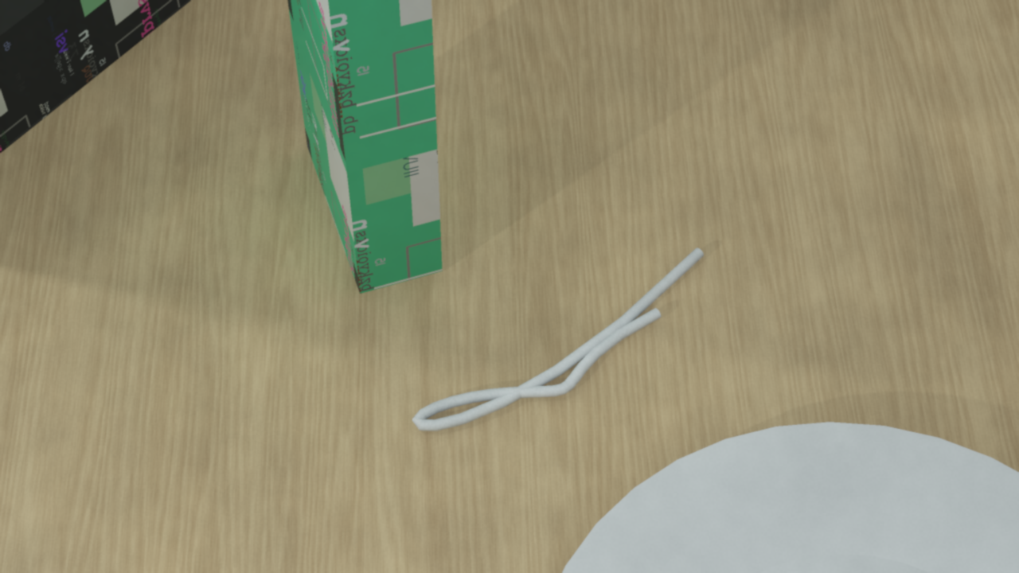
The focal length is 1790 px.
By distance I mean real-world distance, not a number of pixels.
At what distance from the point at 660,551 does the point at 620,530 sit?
1.7cm

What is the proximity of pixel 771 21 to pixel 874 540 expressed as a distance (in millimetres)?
275

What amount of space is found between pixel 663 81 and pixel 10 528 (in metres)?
0.35

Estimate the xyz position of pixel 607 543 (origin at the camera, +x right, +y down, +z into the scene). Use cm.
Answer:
(3.7, 9.7, 67.8)

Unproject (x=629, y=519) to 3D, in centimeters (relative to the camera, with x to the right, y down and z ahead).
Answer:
(4.6, 8.9, 68.3)

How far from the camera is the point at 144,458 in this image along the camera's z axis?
713mm

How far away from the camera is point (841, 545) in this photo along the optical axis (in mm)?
688

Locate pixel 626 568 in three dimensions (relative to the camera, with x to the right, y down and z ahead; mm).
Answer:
(44, 106, 674)

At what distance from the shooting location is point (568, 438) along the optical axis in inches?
28.32

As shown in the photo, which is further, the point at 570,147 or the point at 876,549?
the point at 570,147

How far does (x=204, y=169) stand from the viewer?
2.610ft

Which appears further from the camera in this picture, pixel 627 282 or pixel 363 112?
pixel 627 282

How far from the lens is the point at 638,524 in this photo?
683 mm

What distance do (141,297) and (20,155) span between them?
9.9 cm

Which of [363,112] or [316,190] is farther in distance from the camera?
[316,190]

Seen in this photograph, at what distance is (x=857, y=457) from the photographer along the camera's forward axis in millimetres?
701

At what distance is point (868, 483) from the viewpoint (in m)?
0.70

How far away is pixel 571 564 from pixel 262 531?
122mm

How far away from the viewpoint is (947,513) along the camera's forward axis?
689 millimetres

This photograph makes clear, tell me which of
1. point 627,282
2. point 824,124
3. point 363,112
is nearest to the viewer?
point 363,112

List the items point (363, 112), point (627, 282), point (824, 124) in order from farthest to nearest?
1. point (824, 124)
2. point (627, 282)
3. point (363, 112)

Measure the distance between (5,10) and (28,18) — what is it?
0.01 meters

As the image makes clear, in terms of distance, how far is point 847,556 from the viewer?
2.251 feet
